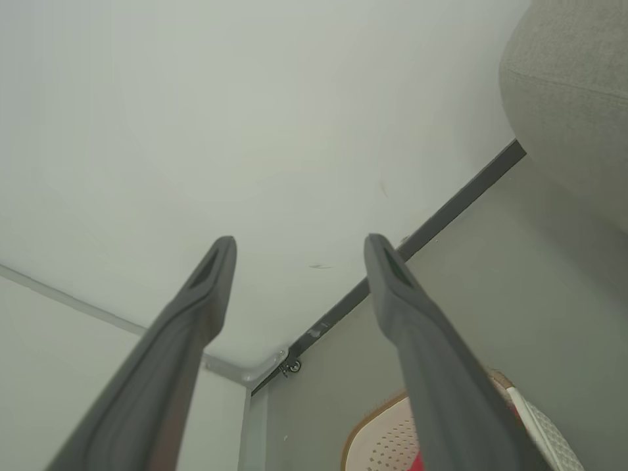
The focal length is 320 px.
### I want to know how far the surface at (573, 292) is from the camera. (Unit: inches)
21.4

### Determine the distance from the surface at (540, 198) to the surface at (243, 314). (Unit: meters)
0.795

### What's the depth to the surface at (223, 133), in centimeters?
69.5

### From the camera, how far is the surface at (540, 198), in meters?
0.689

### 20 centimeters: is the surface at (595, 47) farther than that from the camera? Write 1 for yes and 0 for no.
1

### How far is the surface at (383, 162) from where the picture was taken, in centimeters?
75.2

